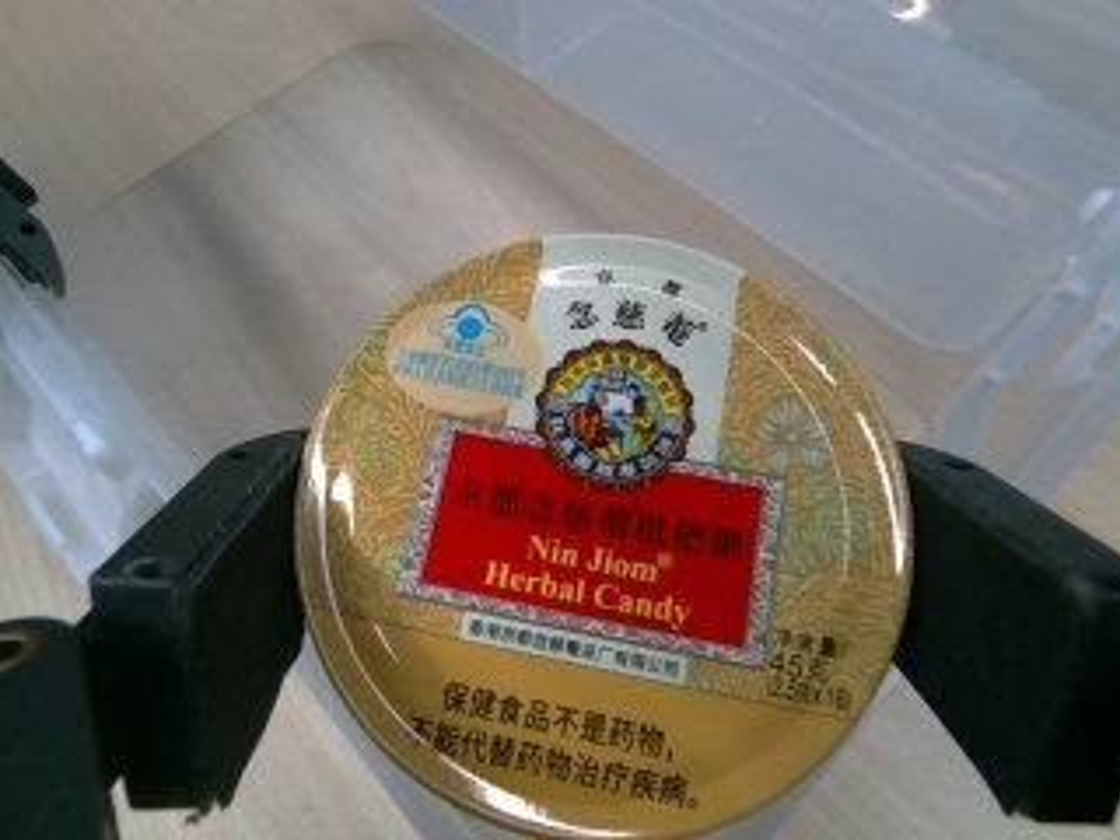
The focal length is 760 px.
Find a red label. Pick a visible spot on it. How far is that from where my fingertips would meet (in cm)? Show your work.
Where the fingertips would meet: pixel (570, 464), depth ≈ 11.2 cm
Red label: pixel (631, 558), depth ≈ 7.9 cm
Forward = object depth - fingertip depth = 7.9 - 11.2 = -3.3 cm
Right of the fingertips ≈ 0.4 cm
Down from the fingertips ≈ 0.8 cm
Distance = √(forward² + right² + down²) = √((-3.3)² + 0.4² + 0.8²) = 3.4 cm
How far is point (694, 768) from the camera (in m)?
0.074
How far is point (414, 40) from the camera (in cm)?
34.8
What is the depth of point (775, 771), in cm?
7.4
